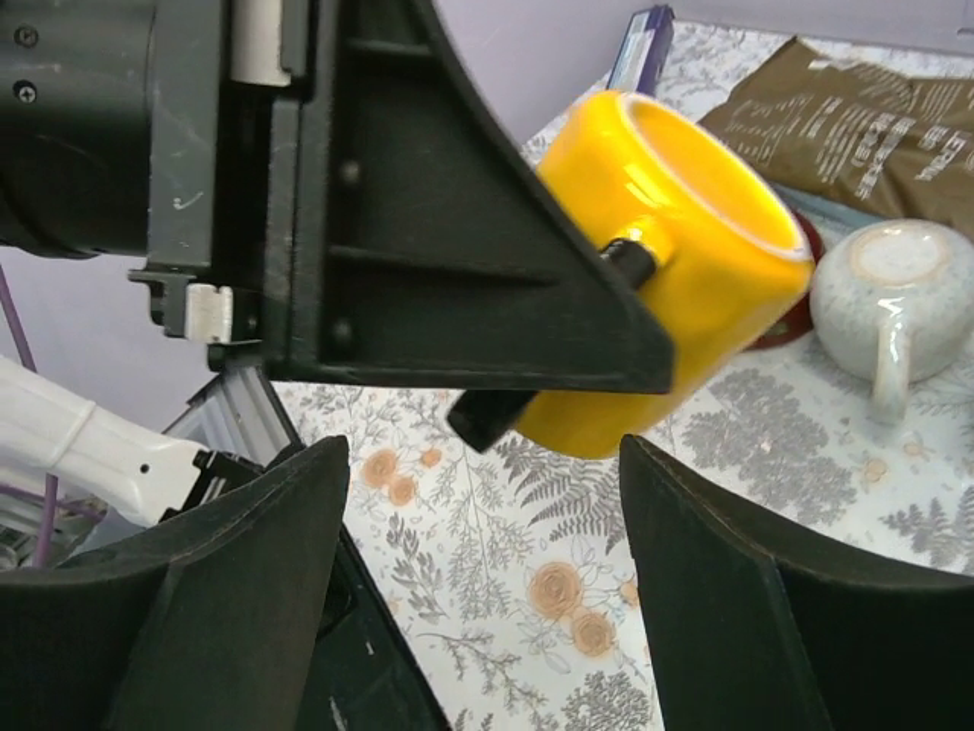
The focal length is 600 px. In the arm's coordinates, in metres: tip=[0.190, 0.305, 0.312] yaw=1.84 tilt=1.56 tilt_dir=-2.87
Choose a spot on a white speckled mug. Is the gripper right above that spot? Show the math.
White speckled mug: pixel (894, 288)
Spot straight below the gripper: (482, 449)
Error right in the picture ≈ 0.168 m
Error up in the picture ≈ 0.180 m
Picture right, in the arm's axes = (cos(yaw), sin(yaw)) = (cos(1.84), sin(1.84)) = (-0.266, 0.964)
Picture up, in the arm's axes = (-sin(yaw), cos(yaw)) = (-0.964, -0.266)
Move = error right × picture right + error up × picture up = 0.168 × (-0.266, 0.964) + 0.180 × (-0.964, -0.266) = (-0.218, 0.114) m
Target = tip + move = (0.190, 0.305) + (-0.218, 0.114) = (-0.028, 0.419) m
Length of the move = √((-0.218)² + 0.114²) = 0.246 m
Lined up (within 0.02 m)? 0.246 ≥ 0.02, so no
